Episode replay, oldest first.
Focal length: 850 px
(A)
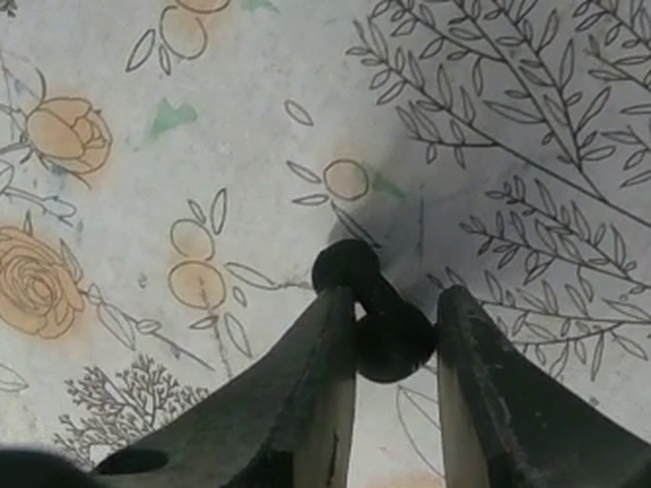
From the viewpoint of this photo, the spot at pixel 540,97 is 5.3 inches away.
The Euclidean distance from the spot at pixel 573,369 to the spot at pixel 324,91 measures 2.7 inches.
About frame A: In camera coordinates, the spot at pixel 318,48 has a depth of 5.7 inches.
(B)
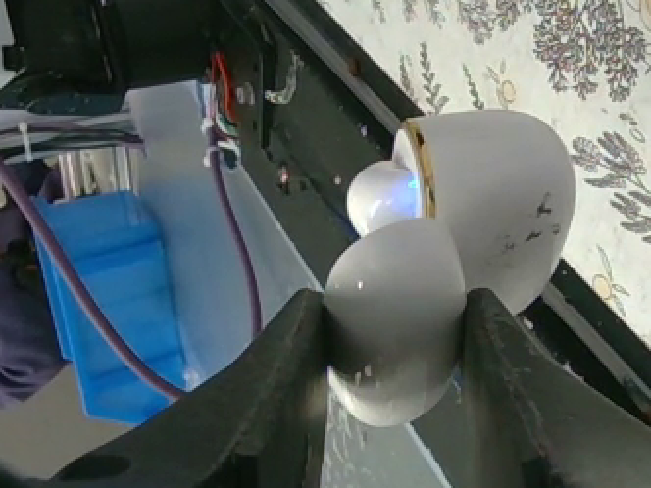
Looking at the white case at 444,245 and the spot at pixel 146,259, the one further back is the spot at pixel 146,259.
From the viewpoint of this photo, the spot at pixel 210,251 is 28.8 inches away.
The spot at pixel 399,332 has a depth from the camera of 5.0 inches.
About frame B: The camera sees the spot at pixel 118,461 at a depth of 3.0 inches.
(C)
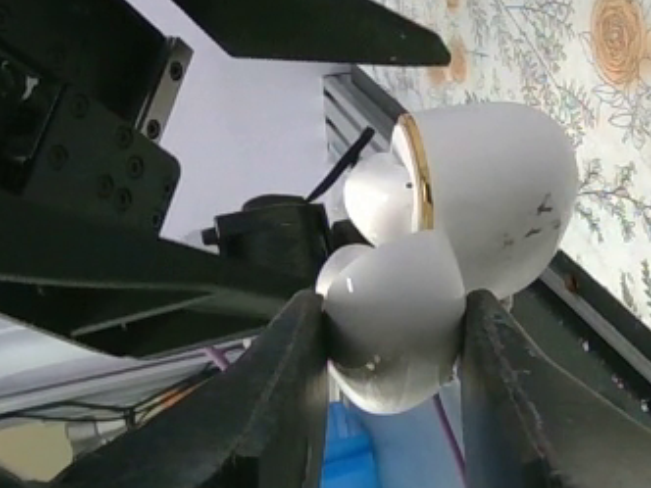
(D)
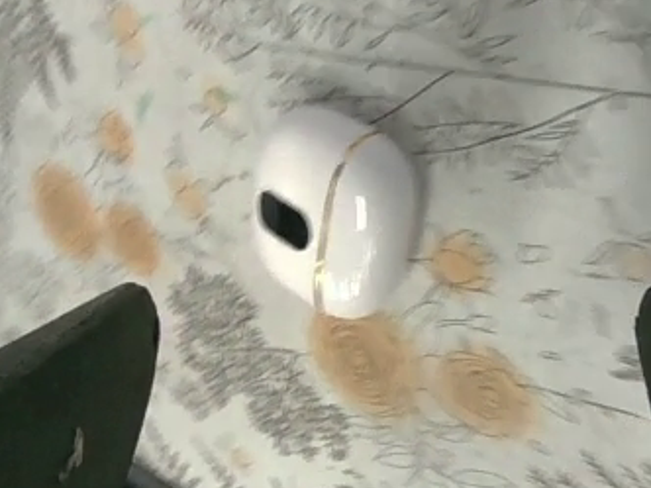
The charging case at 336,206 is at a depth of 8.2 inches.
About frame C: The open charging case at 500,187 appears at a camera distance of 5.3 inches.
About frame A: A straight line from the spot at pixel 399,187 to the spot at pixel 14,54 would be 3.1 inches long.
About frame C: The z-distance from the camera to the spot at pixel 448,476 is 26.6 inches.
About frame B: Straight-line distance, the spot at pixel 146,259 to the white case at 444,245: 31.8 inches.
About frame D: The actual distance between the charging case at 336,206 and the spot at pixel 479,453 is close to 3.4 inches.
